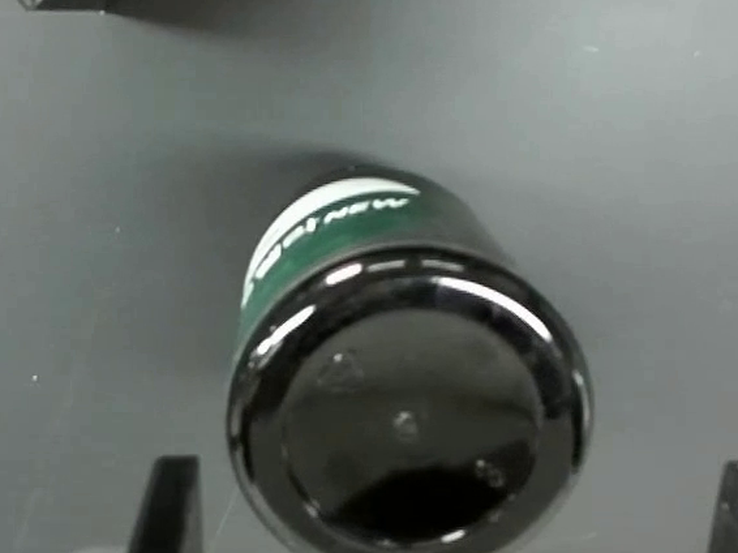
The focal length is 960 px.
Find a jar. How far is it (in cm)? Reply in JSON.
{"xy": [410, 412], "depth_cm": 16.5}
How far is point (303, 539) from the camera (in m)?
0.17
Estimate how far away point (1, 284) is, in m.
0.28
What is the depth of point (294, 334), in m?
0.16
